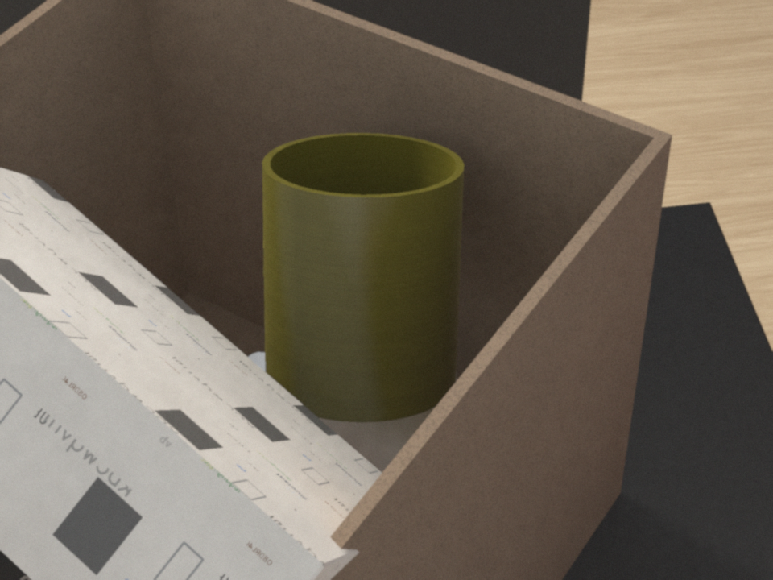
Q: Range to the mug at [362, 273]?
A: 59.1 centimeters.
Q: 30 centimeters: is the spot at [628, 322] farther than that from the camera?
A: Yep.
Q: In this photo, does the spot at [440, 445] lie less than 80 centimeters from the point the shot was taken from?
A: Yep.
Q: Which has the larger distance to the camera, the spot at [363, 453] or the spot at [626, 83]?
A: The spot at [626, 83].
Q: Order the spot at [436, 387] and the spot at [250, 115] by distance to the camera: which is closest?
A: The spot at [436, 387].
